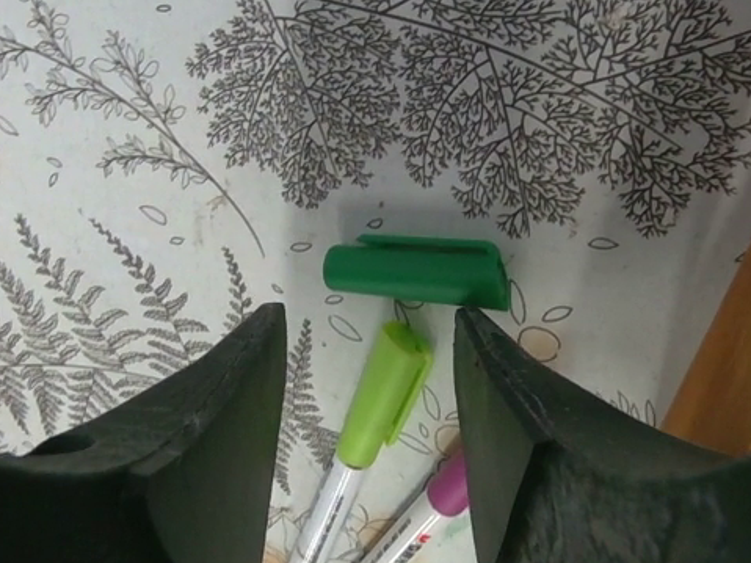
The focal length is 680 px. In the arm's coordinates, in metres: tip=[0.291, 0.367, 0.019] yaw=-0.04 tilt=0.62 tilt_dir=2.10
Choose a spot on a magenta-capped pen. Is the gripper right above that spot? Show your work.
Magenta-capped pen: at (439, 486)
Spot straight below the gripper: (380, 305)
Error right in the image ≈ 0.015 m
Error up in the image ≈ -0.048 m
Image right, in the arm's axes = (cos(yaw), sin(yaw)) = (cos(-0.04), sin(-0.04)) = (0.999, -0.040)
Image up, in the arm's axes = (-sin(yaw), cos(yaw)) = (0.040, 0.999)
Move = error right × image right + error up × image up = 0.015 × (0.999, -0.040) + (-0.048) × (0.040, 0.999) = (0.013, -0.049) m
Target = tip + move = (0.291, 0.367) + (0.013, -0.049) = (0.304, 0.318) m
Distance to move = √(0.013² + (-0.049)²) = 0.051 m
Lined up (within 0.02 m)? 0.051 ≥ 0.02, so no
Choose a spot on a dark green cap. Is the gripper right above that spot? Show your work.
Dark green cap: at (414, 272)
Spot straight below the gripper: (380, 305)
Error right in the image ≈ 0.009 m
Error up in the image ≈ 0.009 m
Image right, in the arm's axes = (cos(yaw), sin(yaw)) = (cos(-0.04), sin(-0.04)) = (0.999, -0.040)
Image up, in the arm's axes = (-sin(yaw), cos(yaw)) = (0.040, 0.999)
Move = error right × image right + error up × image up = 0.009 × (0.999, -0.040) + 0.009 × (0.040, 0.999) = (0.009, 0.009) m
Target = tip + move = (0.291, 0.367) + (0.009, 0.009) = (0.300, 0.376) m
Distance to move = √(0.009² + 0.009²) = 0.013 m
Lined up (within 0.02 m)? 0.013 < 0.02, so yes
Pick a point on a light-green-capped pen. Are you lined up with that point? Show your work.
Light-green-capped pen: at (380, 397)
Spot straight below the gripper: (380, 305)
Error right in the image ≈ 0.000 m
Error up in the image ≈ -0.024 m
Image right, in the arm's axes = (cos(yaw), sin(yaw)) = (cos(-0.04), sin(-0.04)) = (0.999, -0.040)
Image up, in the arm's axes = (-sin(yaw), cos(yaw)) = (0.040, 0.999)
Move = error right × image right + error up × image up = 0.000 × (0.999, -0.040) + (-0.024) × (0.040, 0.999) = (-0.001, -0.024) m
Target = tip + move = (0.291, 0.367) + (-0.001, -0.024) = (0.290, 0.343) m
Distance to move = √((-0.001)² + (-0.024)²) = 0.024 m
Lined up (within 0.02 m)? 0.024 ≥ 0.02, so no
